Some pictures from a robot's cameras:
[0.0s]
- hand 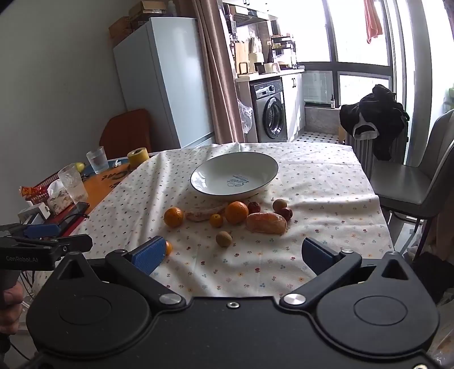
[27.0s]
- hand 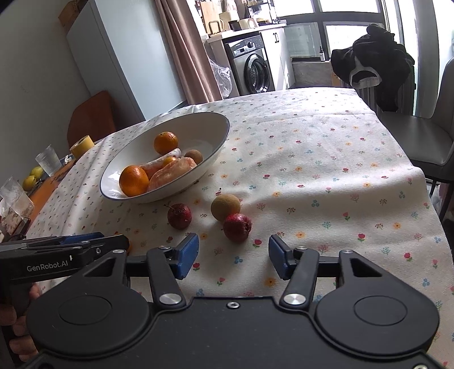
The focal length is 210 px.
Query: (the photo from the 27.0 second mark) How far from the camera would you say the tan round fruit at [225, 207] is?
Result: Approx. 18.8 centimetres.
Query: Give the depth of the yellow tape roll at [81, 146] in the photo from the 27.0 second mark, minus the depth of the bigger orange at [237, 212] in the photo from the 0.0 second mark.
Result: 13.5 centimetres.
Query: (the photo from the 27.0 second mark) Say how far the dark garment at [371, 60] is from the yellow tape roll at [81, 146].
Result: Approx. 120.8 centimetres.
